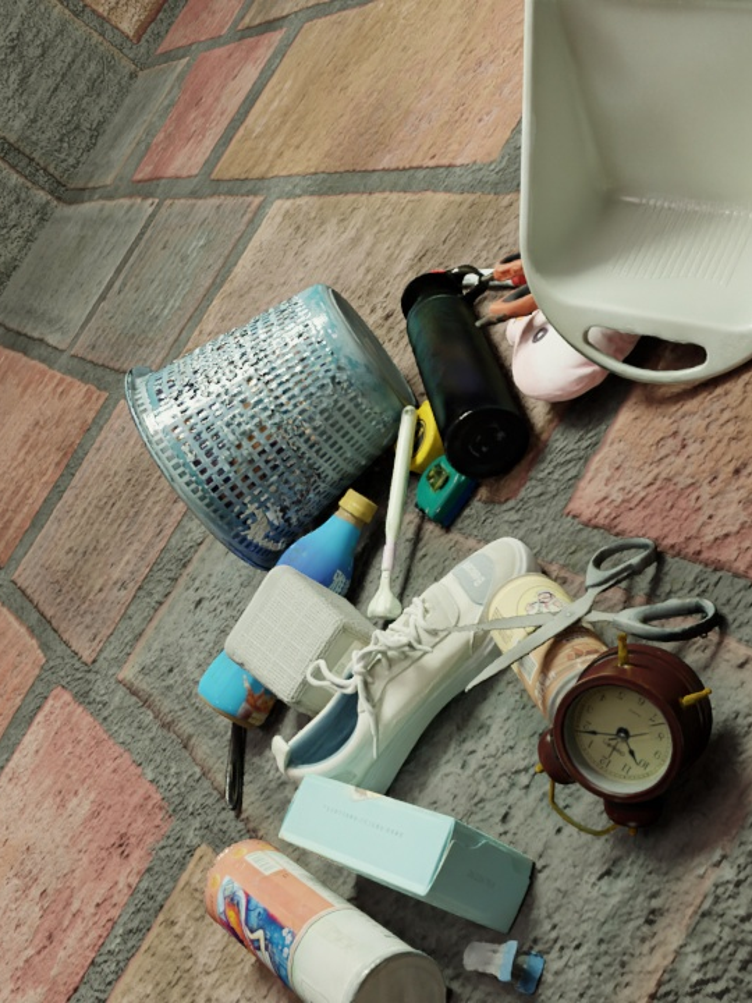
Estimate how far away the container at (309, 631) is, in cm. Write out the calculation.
Edges: (247, 606), (344, 671)
True size across the line of sight ≈ 9.2 cm
Size in pixels = √((344 - 247)² + (671 - 606)²) = 117 px
Focal length ≈ 1280 px
Depth = focal length · true size / size in pixels = 1280 · 9.2 / 117 = 100.6 cm
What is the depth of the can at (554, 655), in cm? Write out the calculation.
Edges: (500, 587), (574, 683)
True size across the line of sight ≈ 7.8 cm
Size in pixels = √((574 - 500)² + (683 - 587)²) = 121 px
Depth = focal length · true size / size in pixels = 1280 · 7.8 / 121 = 82.5 cm
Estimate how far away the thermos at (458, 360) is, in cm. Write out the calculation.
Edges: (438, 271), (491, 478)
True size across the line of sight ≈ 18.2 cm
Size in pixels = √((491 - 438)² + (478 - 271)²) = 214 px
Depth = focal length · true size / size in pixels = 1280 · 18.2 / 214 = 108.9 cm
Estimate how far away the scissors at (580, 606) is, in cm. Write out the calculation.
Edges: (470, 679), (718, 622)
True size across the line of sight ≈ 15.9 cm
Size in pixels = √((718 - 470)² + (679 - 622)²) = 254 px
Depth = focal length · true size / size in pixels = 1280 · 15.9 / 254 = 80.1 cm
